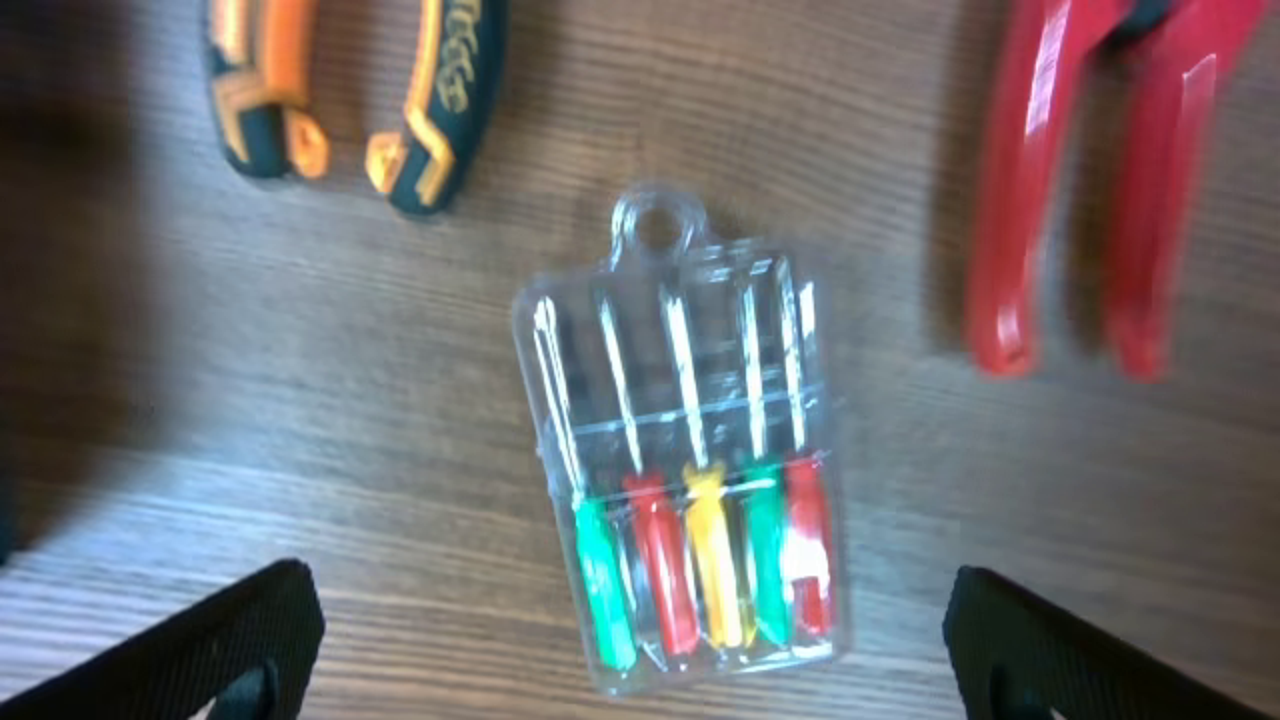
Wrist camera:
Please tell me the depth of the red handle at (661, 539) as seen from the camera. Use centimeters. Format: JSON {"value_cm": 18}
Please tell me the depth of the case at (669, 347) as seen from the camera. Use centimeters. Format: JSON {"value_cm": 17}
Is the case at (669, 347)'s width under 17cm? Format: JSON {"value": true}
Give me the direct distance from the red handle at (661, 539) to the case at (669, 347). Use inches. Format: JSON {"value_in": 2}
